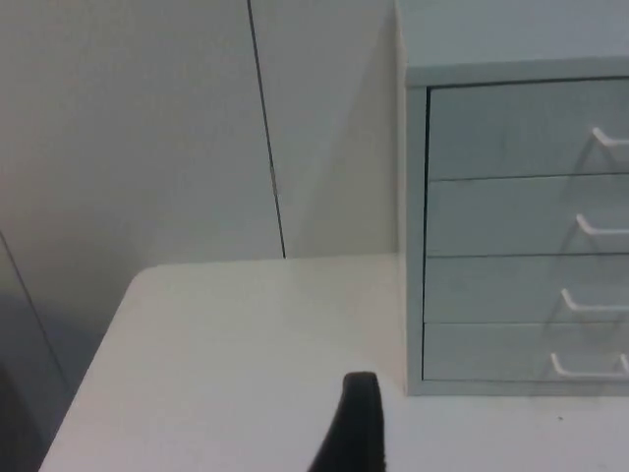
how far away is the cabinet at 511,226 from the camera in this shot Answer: 51.1 cm
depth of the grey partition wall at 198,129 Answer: 76.5 cm
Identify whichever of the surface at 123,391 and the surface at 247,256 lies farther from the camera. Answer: The surface at 247,256
